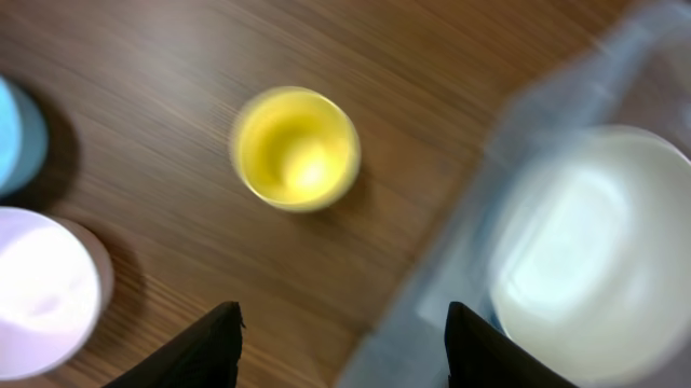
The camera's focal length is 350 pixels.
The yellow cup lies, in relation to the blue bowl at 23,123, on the right side of it in the image.
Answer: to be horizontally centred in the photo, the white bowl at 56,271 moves right.
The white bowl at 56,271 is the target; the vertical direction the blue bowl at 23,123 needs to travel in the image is down.
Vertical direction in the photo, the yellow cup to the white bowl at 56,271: down.
